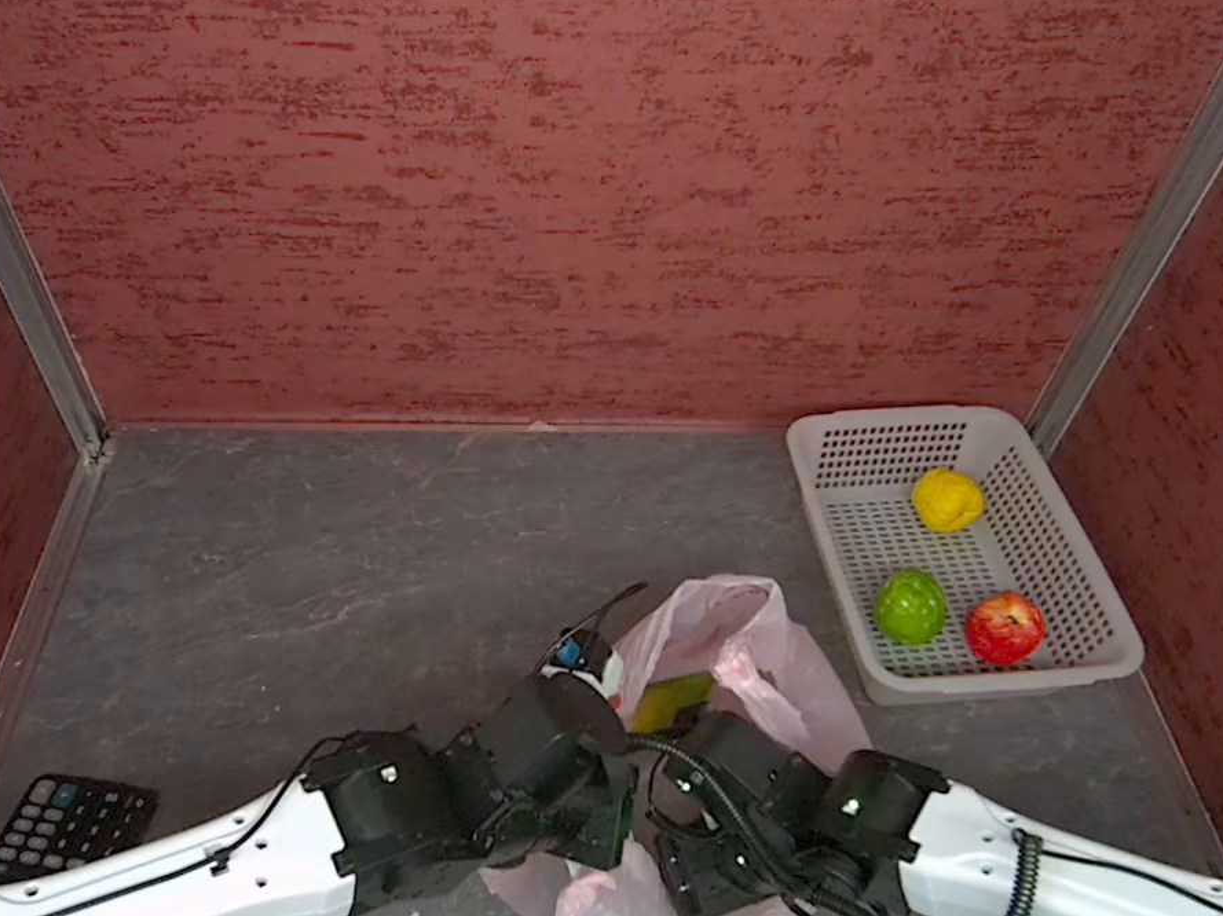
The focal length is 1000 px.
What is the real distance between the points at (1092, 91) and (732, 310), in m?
0.392
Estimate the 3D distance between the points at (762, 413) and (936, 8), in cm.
49.0
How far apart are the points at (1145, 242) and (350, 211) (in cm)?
82.8
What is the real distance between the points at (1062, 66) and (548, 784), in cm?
83.5
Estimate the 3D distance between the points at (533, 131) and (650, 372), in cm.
34.4
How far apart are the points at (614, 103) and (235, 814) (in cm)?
74.6
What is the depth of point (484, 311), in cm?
112.7
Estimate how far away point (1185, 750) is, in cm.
101.8
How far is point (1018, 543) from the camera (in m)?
1.089
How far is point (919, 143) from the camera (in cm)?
98.1
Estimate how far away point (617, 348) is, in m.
1.171
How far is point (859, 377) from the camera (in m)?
1.211
